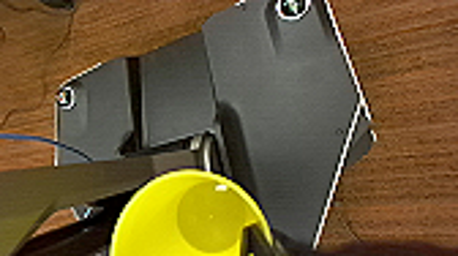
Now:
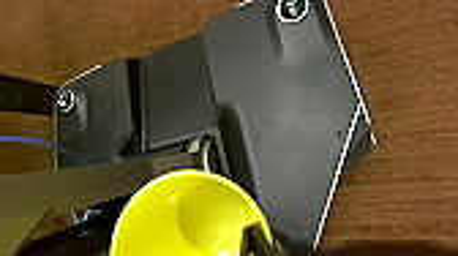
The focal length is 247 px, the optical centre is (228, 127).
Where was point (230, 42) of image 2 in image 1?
[230, 39]
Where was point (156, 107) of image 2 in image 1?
[157, 105]
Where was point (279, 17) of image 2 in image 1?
[279, 14]
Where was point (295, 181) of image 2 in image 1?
[295, 179]
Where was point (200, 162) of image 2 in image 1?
[199, 159]
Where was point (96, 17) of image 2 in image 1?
[97, 15]
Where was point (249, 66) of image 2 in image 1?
[249, 64]
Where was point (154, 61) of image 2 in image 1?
[154, 59]
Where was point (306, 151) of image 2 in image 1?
[306, 149]
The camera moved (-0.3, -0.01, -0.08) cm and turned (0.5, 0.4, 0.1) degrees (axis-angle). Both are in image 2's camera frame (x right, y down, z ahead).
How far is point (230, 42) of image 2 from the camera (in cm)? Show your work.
Match in image 1: (230, 39)
Lens distortion: small
With the camera's turn undone = (230, 39) rotated by (-0.5, -0.4, -0.1) degrees = (228, 41)
Disparity in x = 228 - 230 = -2 px, too small to triangulate
Depth ≈ 47.6 cm
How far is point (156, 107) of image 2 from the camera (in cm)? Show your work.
Match in image 1: (157, 105)
Lens distortion: small
With the camera's turn undone = (157, 105) rotated by (-0.5, -0.4, -0.1) degrees = (155, 107)
Disparity in x = 155 - 156 = -1 px, too small to triangulate
Depth ≈ 54.9 cm
